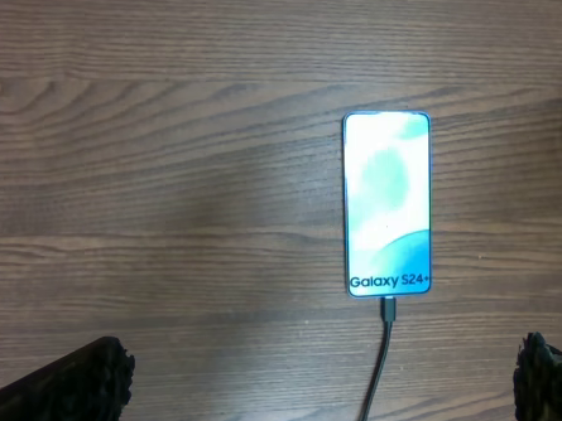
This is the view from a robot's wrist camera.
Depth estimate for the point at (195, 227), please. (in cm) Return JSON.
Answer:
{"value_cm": 35.0}
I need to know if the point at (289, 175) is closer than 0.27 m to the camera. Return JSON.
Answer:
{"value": false}
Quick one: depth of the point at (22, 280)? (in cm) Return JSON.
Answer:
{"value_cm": 35.1}
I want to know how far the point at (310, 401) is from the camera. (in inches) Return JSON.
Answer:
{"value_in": 14.2}
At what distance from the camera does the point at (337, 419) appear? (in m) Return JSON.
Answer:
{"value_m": 0.361}
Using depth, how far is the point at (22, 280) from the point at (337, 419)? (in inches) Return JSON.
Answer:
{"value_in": 11.3}
